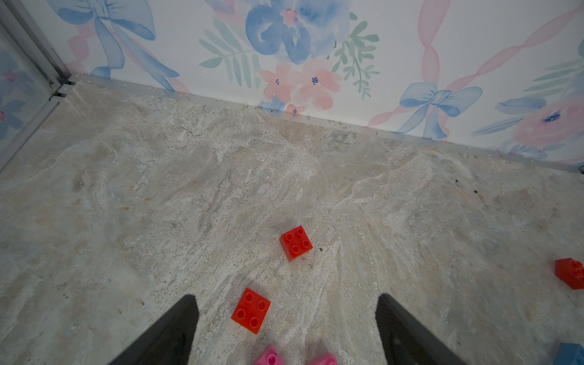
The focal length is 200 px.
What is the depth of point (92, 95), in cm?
33.2
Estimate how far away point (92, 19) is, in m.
0.30
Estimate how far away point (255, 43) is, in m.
0.32
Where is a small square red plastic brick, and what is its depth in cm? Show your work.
Position in the image: (250, 312)
Edge pixels: (238, 304), (264, 317)
Size in the image = √((264 - 238)² + (317 - 304)²) = 29 px
True size ≈ 3.1 cm
Depth = focal length · true size / size in the image = 200 · 3.1 / 29 = 21.4 cm
